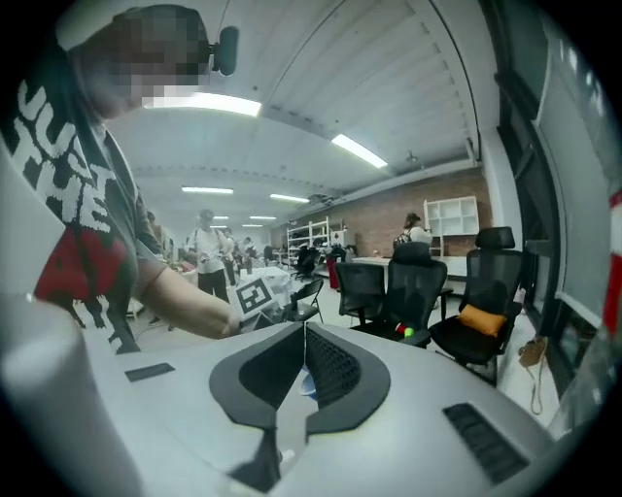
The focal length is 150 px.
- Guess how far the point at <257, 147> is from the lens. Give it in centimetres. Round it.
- 206 centimetres
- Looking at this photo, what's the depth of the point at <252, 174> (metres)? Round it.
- 3.00 metres
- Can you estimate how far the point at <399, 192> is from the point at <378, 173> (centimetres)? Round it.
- 66 centimetres
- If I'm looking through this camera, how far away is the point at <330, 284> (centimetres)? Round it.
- 375 centimetres
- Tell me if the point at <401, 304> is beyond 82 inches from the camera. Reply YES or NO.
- NO
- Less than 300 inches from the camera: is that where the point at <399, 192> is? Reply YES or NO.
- YES
